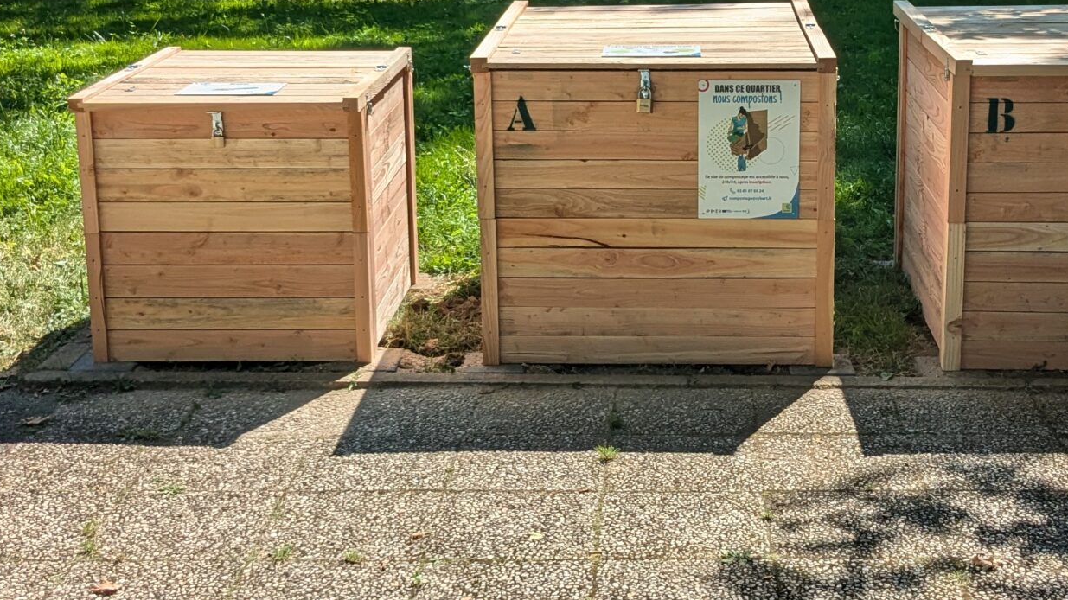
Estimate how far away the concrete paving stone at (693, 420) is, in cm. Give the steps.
Edges: (612, 407), (781, 407)
Actual size ~ 47.9 cm
Size in pixels = 781 - 612 = 169 px
Focal length ~ 1720 px
Depth = focal length * actual size / size in pixels = 1720 * 47.9 / 169 = 487.5 cm
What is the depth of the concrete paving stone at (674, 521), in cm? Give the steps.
Edges: (601, 524), (761, 524)
Actual size ~ 37.9 cm
Size in pixels = 761 - 601 = 160 px
Depth = focal length * actual size / size in pixels = 1720 * 37.9 / 160 = 407.4 cm
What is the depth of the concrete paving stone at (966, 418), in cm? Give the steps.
Edges: (854, 421), (1044, 421)
Actual size ~ 53.8 cm
Size in pixels = 1044 - 854 = 190 px
Depth = focal length * actual size / size in pixels = 1720 * 53.8 / 190 = 487.0 cm
